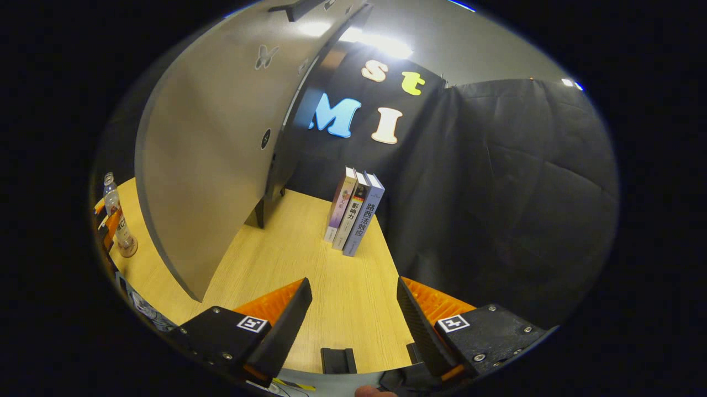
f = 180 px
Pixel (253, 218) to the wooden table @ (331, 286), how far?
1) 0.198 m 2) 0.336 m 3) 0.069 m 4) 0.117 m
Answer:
2)
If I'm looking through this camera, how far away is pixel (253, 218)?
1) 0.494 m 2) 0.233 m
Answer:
1)
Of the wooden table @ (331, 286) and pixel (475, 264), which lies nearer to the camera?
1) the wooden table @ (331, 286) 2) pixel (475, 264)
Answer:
1)
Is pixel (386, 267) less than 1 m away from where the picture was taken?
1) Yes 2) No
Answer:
1)
